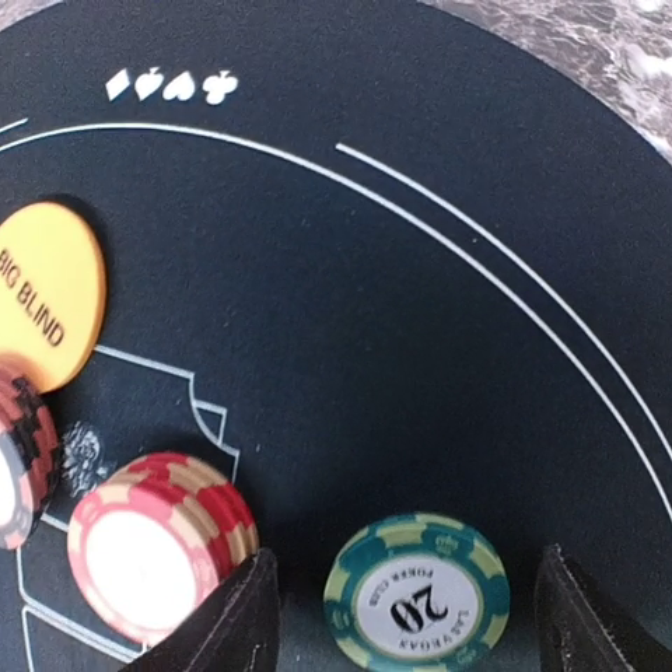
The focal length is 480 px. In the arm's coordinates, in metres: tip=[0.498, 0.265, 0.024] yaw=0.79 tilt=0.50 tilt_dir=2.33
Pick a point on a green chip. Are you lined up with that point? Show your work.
Green chip: at (417, 588)
Spot straight below the gripper: (408, 580)
Gap right in the image ≈ 0.003 m
Gap up in the image ≈ 0.000 m
Image right, in the arm's axes = (cos(yaw), sin(yaw)) = (cos(0.79), sin(0.79)) = (0.704, 0.710)
Image up, in the arm's axes = (-sin(yaw), cos(yaw)) = (-0.710, 0.704)
Move = gap right × image right + gap up × image up = 0.003 × (0.704, 0.710) + 0.000 × (-0.710, 0.704) = (0.002, 0.002) m
Target = tip + move = (0.498, 0.265) + (0.002, 0.002) = (0.500, 0.267) m
Length of the move = √(0.002² + 0.002²) = 0.003 m
Lined up (within 0.02 m)? 0.003 < 0.02, so yes
